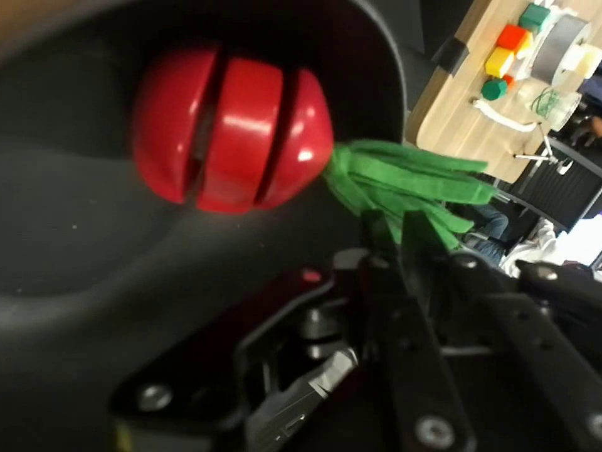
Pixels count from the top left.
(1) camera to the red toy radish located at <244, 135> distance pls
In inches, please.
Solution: ~5.2 inches
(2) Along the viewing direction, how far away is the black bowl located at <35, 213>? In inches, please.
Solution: ~5.8 inches
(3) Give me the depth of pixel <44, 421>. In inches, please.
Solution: ~6.1 inches
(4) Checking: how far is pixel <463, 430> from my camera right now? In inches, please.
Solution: ~2.7 inches
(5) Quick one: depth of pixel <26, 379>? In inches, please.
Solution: ~6.2 inches
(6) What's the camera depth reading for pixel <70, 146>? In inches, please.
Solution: ~5.6 inches
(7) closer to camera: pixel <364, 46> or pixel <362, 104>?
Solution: Pixel <364, 46>
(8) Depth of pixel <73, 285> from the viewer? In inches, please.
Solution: ~6.8 inches
